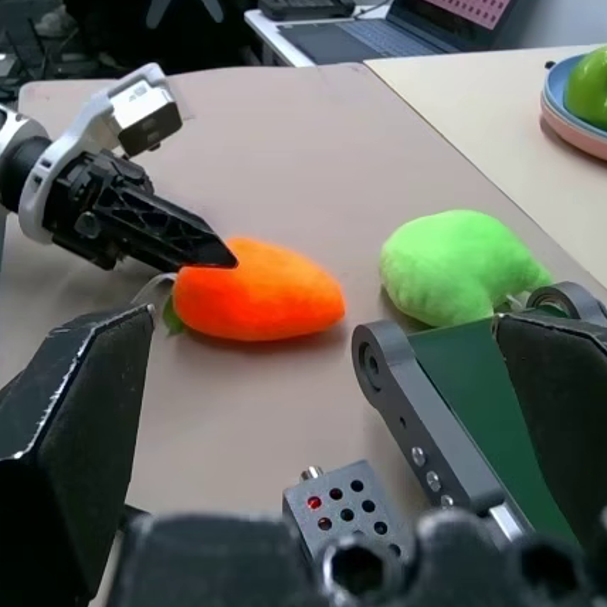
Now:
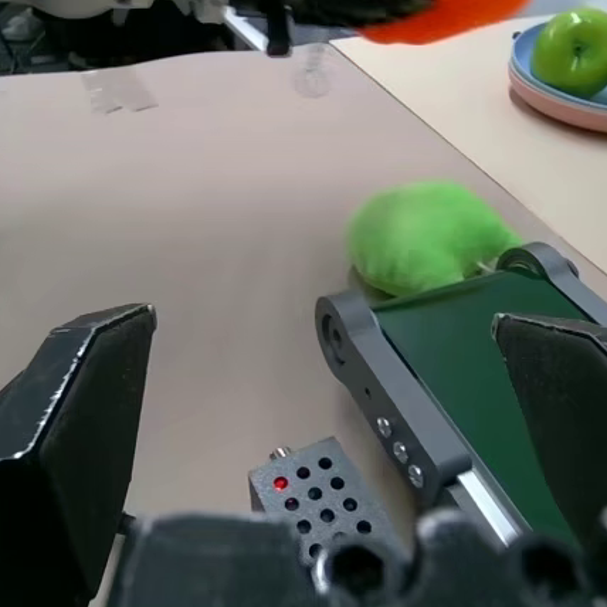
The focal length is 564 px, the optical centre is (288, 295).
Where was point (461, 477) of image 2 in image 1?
[493, 510]
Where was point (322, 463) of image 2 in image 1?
[354, 485]
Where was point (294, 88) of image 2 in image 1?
[329, 107]
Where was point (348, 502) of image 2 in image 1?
[378, 525]
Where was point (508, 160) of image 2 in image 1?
[538, 192]
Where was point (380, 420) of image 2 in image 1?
[415, 449]
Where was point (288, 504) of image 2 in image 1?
[321, 523]
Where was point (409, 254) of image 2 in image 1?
[440, 284]
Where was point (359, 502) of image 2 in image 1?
[389, 526]
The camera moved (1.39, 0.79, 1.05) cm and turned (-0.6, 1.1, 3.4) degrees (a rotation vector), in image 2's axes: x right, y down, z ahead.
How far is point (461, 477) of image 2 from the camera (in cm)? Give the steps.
In image 1: (493, 510)
Lens distortion: small
Without the rotation = (493, 510) rotated by (0.6, -1.1, -3.4) degrees = (492, 490)
Shift in x = 492 − 461 = 31 px
Pixels from centre = 492 − 288 = 204 px
Depth = (focal length × move right − pixels from centre × move ahead) / shift = (564 × 1.39 − 204 × 1.05) / 31 = (783.96 − 214.2) / 31 = 569.76 / 31 = 18.4 cm
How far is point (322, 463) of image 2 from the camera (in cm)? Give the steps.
In image 1: (354, 485)
Lens distortion: small
Without the rotation = (354, 485) rotated by (0.6, -1.1, -3.4) degrees = (354, 474)
Shift in x = 354 − 322 = 32 px
Pixels from centre = 354 − 288 = 66 px
Depth = (focal length × move right − pixels from centre × move ahead) / shift = (564 × 1.39 − 66 × 1.05) / 32 = (783.96 − 69.3) / 32 = 714.66 / 32 = 22.3 cm
